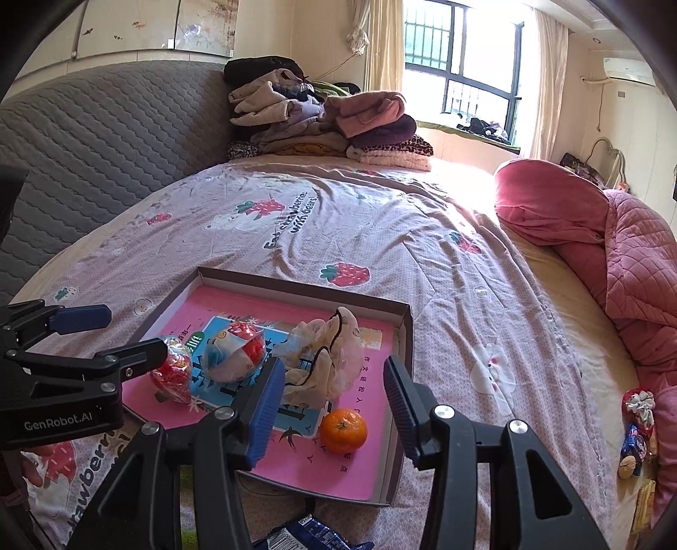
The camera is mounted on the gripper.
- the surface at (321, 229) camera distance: 48.3 cm
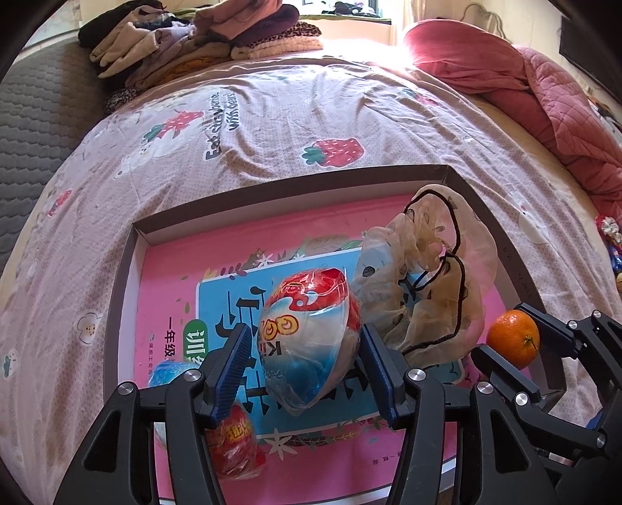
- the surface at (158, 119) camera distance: 33.5 cm
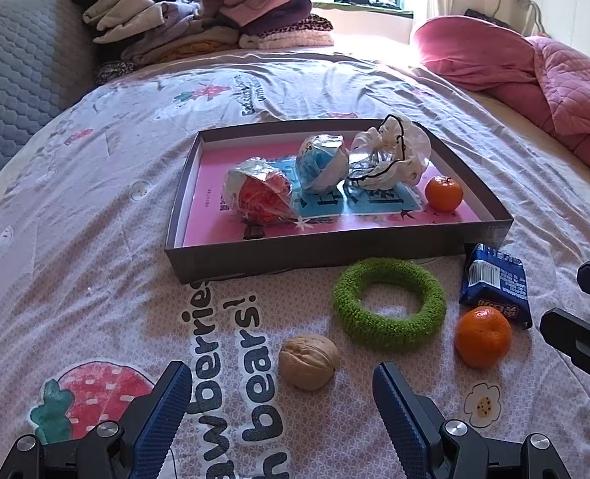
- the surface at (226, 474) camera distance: 12.5 cm
